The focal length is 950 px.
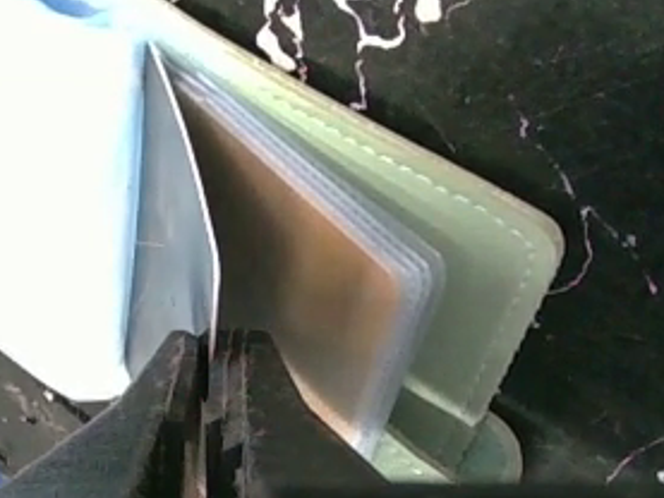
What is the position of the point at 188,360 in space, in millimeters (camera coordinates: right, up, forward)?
(-20, -16, 132)

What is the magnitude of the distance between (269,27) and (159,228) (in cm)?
4.3

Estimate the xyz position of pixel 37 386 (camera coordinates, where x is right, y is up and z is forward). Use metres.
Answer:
(-0.081, -0.038, 0.255)

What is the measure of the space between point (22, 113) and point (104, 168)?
0.068 feet

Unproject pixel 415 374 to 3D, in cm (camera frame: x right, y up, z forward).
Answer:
(1.3, -2.0, 15.5)

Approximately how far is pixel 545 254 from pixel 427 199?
0.018 m

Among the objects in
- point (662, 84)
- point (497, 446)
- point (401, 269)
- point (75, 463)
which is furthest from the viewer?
point (497, 446)

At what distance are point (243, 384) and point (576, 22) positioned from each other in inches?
2.35

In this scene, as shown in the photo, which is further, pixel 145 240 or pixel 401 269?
pixel 145 240

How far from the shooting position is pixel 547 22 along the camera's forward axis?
0.117 metres

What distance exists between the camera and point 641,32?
112 millimetres

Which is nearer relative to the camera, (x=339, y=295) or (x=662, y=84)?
(x=662, y=84)

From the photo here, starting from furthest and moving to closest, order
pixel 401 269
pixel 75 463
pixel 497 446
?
pixel 497 446
pixel 401 269
pixel 75 463

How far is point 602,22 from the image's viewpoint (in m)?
0.114

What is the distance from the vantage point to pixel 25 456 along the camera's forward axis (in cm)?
28.0

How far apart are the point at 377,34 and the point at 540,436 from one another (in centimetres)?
6.8

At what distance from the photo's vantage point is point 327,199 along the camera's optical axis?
14.1 cm

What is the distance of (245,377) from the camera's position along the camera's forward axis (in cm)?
12.0

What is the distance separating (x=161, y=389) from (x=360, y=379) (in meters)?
0.041

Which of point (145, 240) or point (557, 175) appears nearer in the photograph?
point (557, 175)

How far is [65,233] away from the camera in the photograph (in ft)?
0.593

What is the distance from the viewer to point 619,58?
0.376ft

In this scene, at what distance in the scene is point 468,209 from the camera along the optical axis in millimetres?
135
